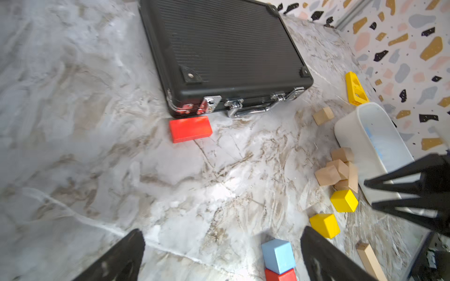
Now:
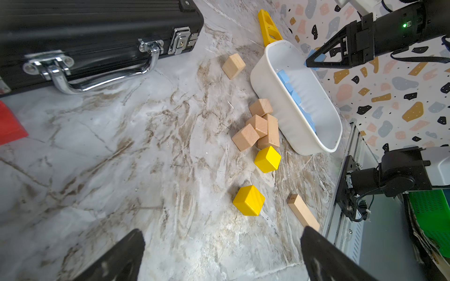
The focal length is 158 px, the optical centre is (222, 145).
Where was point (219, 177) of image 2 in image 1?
[302, 200]
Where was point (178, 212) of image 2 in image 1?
[272, 214]
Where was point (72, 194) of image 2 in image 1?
[222, 176]
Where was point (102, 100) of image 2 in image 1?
[241, 124]
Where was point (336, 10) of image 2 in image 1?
[434, 80]
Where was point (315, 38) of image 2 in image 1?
[402, 101]
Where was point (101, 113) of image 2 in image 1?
[239, 132]
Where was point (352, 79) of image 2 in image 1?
[447, 150]
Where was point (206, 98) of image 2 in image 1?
[299, 136]
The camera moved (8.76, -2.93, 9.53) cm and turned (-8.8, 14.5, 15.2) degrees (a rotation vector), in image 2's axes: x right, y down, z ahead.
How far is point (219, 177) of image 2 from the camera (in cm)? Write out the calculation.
Match in image 1: (302, 200)
Lens distortion: small
Corrected for the turn = (302, 200) rotated by (8.8, -14.5, -15.2) degrees = (262, 155)
Shift in x = 262 − 219 = 43 px
Pixels from centre = 262 − 222 = 40 px
Depth = (focal length × move right − pixels from centre × move ahead) ÷ shift = (158 × 8.76 − 40 × 9.53) ÷ 43 = (1384.08 − 381.2) ÷ 43 = 1002.88 ÷ 43 = 23.3 cm
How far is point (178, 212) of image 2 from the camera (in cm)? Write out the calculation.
Match in image 1: (272, 214)
Lens distortion: small, but non-square pixels can throw off triangulation
Depth by eye ≈ 19.4 cm
